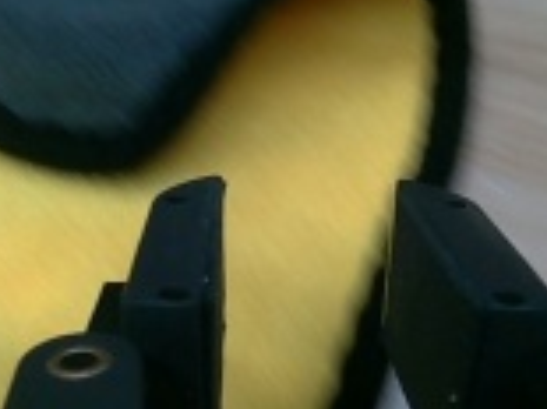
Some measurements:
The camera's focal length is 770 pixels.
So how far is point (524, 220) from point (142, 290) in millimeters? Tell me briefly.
The straight-line distance between point (524, 220) and point (142, 290) is 103 millimetres.

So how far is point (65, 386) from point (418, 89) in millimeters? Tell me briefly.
The straight-line distance between point (65, 386) and point (418, 89) is 130 millimetres.

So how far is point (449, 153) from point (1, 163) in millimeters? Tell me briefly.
The straight-line distance between point (449, 153) and point (1, 163) is 98 millimetres.

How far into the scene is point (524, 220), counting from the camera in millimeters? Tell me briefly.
Point (524, 220) sits 159 millimetres from the camera.

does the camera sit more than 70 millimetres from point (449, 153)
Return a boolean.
True

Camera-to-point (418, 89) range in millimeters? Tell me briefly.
Point (418, 89) lies at roughly 179 millimetres from the camera.

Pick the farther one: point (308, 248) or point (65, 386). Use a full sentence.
Of point (308, 248) and point (65, 386), the one sitting further away is point (308, 248).

